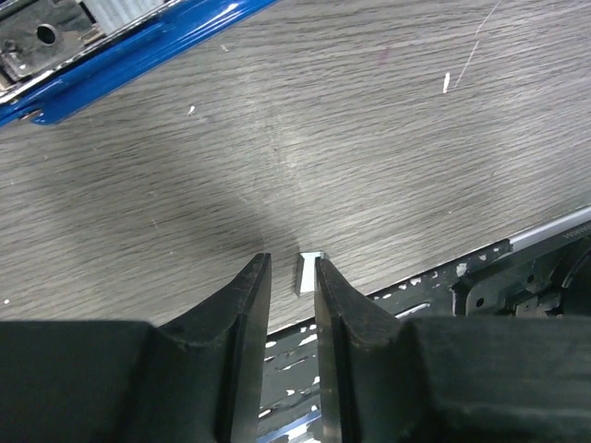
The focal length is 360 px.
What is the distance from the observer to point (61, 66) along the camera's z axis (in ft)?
0.286

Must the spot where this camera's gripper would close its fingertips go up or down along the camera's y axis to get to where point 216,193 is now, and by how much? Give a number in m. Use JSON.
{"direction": "up", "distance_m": 0.028}

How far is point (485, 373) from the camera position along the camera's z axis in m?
0.032

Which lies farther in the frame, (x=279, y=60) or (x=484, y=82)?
(x=484, y=82)

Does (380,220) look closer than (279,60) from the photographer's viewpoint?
No

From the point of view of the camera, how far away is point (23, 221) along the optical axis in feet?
0.390

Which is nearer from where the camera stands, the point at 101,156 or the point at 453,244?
the point at 101,156

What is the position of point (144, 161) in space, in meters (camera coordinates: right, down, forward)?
(-0.053, -0.021, 0.126)

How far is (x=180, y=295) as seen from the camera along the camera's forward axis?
0.149 metres

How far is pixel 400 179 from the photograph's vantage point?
17.0cm

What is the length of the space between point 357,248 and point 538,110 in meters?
0.121

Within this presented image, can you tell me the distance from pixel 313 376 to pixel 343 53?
0.158 m

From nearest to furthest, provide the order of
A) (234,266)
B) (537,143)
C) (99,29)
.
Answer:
1. (99,29)
2. (234,266)
3. (537,143)

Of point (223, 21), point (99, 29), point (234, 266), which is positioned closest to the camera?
point (99, 29)

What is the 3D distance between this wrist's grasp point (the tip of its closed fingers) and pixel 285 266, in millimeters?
14

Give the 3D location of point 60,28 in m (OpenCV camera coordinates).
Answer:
(-0.055, -0.046, 0.084)

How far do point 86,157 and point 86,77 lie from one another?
0.090 feet

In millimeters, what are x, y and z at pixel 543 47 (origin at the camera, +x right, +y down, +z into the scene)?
(120, -85, 174)

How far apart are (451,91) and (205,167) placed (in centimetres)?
11.5

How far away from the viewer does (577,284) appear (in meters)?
0.221

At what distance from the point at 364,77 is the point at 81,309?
143 millimetres

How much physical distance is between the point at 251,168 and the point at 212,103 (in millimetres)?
28

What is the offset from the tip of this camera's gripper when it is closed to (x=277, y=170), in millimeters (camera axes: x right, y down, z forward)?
(-5, -38, -4)

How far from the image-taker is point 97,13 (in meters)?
0.086

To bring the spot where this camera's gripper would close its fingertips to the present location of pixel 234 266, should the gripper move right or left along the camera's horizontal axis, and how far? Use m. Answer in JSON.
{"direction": "left", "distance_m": 0.024}

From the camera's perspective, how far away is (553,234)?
0.231 metres

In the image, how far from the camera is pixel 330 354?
0.082 metres
